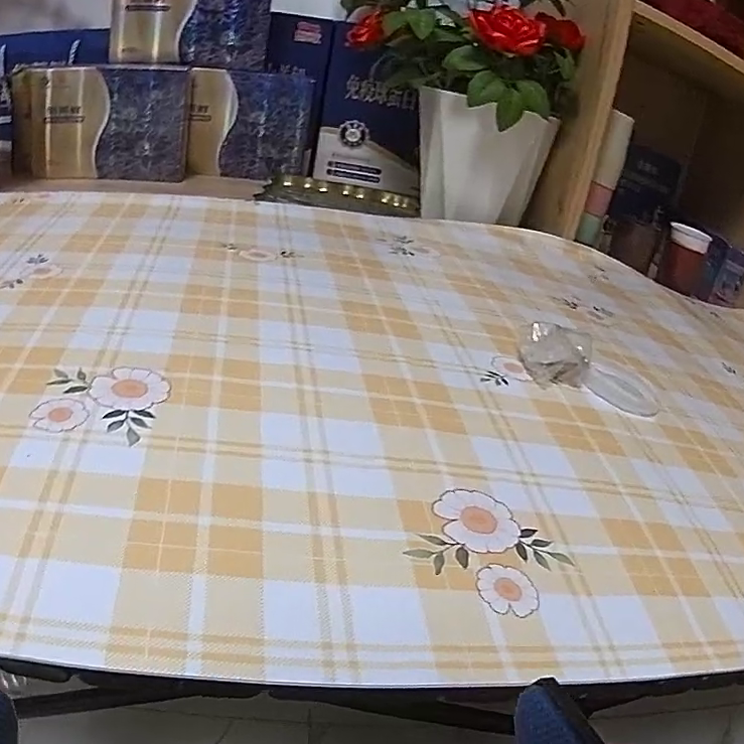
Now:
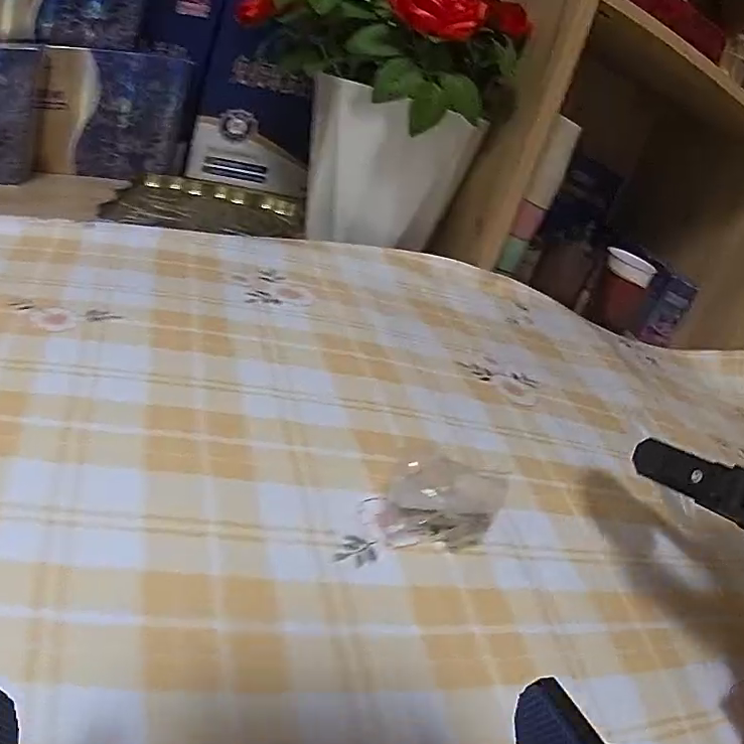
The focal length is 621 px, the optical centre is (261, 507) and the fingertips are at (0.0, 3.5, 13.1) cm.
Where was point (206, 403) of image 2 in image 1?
[380, 302]
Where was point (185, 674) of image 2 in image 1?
[399, 419]
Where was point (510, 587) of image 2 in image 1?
[601, 409]
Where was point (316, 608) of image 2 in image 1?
[475, 400]
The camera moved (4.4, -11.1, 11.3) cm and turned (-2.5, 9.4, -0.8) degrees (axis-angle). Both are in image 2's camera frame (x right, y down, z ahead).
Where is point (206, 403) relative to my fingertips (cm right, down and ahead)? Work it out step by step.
Same point in image 1: (380, 302)
Lens distortion: too large to triangulate
Depth ≈ 30.5 cm
Right of the camera = (x − centre x) × depth / focal length = (206 − 261) × 30.5 / 621 = -2.7 cm
Down from the camera = (y − centre y) × depth / focal length = (403 − 507) × 30.5 / 621 = -5.1 cm
From the fingertips = (right, down, depth) − fingertips = (-2.7, -5.1, 30.5) − (0.0, 3.5, 13.1) = (-2.7, -8.6, 17.4) cm
If I closed now, would that point be between the fingertips? no
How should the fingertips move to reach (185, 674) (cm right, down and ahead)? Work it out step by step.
Same point in image 1: (399, 419)
Lens distortion: small
Corrected for the turn = (399, 419) rotated by (2.5, -9.4, 0.8) degrees = (297, 395)
Disparity in y = 395 − 674 = -279 px
Pixels from centre = 395 − 507 = -112 px
Depth = (focal length × move down − pixels from centre × move ahead) / disparity = (621 × (-11.1) − (-112) × 11.3) / (-279) = (-6893.1 − (-1265.6)) / (-279) = -5627.5 / (-279) = 20.2 cm
Right of the camera ≈ -2.5 cm
Down from the camera ≈ 5.6 cm
From the fingertips = (right, down, depth) − fingertips = (-2.5, 5.6, 20.2) − (0.0, 3.5, 13.1) = (-2.5, 2.1, 7.1) cm
If I closed now, would that point be between the fingertips? no
